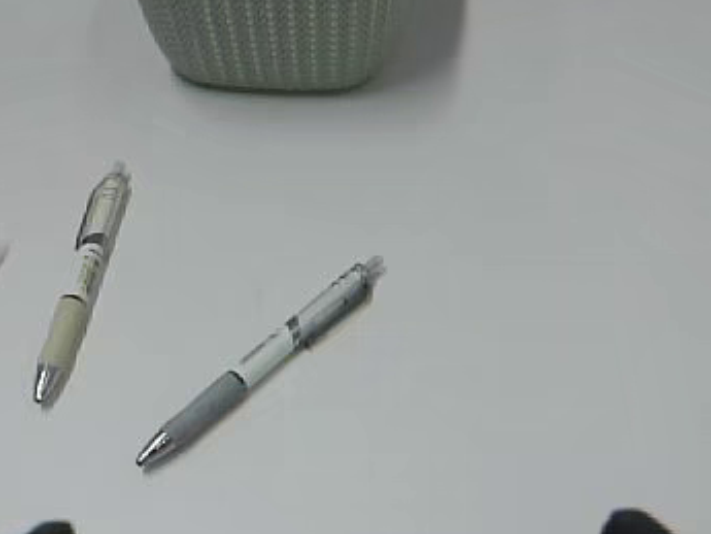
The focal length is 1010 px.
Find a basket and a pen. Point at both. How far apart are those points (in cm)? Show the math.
Basket: at (252, 7), depth ≈ 48.4 cm
Pen: at (353, 287), depth ≈ 43.9 cm
Difference across the image ≈ 14.6 cm
Depth difference = 48.4 − 43.9 = 4.5 cm
Total distance = √(difference across the image² + depth difference²) = √(14.6² + 4.5²) = 15.3 cm
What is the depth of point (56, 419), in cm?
40.7
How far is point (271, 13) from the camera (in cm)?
48.5
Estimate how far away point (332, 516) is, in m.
0.377
